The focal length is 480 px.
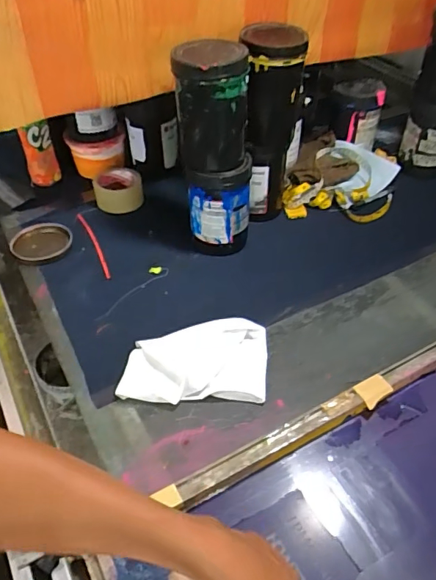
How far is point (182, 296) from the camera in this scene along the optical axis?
2.566 ft

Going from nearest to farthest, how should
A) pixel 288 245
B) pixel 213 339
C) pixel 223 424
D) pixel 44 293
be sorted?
1. pixel 223 424
2. pixel 213 339
3. pixel 44 293
4. pixel 288 245

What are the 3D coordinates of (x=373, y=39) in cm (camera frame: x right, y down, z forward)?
(32.3, -51.4, 101.1)

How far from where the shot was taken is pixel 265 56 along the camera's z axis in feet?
2.327

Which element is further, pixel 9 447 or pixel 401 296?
pixel 401 296

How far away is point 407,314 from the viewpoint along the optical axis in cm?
73.7

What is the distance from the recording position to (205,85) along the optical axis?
675mm

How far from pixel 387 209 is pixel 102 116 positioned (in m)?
0.591

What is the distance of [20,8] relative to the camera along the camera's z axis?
0.627 m

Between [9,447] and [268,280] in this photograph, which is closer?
[9,447]

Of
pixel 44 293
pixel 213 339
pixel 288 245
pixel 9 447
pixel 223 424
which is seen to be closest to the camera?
pixel 9 447

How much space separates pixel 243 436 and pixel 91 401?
21.4cm

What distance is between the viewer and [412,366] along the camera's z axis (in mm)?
637

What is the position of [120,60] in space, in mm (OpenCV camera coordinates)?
(-139, -328, 717)

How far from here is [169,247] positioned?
34.59 inches

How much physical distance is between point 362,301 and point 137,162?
558 millimetres

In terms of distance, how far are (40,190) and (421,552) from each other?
939 mm

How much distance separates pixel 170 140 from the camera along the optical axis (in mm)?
1030

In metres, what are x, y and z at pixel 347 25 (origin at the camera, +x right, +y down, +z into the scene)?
(0.255, -0.516, 0.962)

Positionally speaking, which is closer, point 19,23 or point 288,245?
point 19,23

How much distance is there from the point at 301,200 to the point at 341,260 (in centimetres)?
17.6

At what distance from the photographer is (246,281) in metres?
0.794

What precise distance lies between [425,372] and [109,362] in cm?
44.6
